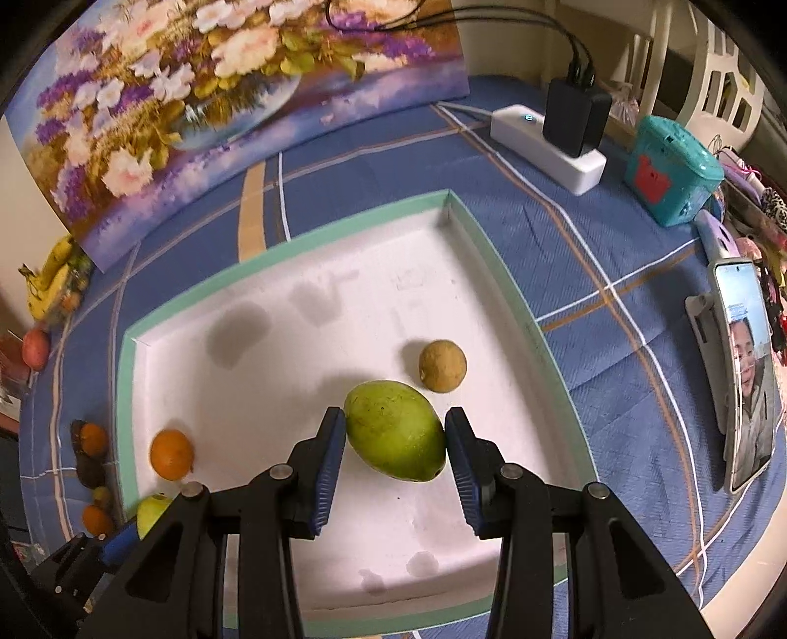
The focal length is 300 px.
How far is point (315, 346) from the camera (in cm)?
18.3
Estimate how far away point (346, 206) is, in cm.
22.4
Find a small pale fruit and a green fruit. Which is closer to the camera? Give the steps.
Small pale fruit: pixel (441, 363), depth ≈ 14.3 cm
Green fruit: pixel (394, 429), depth ≈ 10.8 cm
Compare the depths: 10.8 < 14.3
Answer: green fruit
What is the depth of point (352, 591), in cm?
12.3
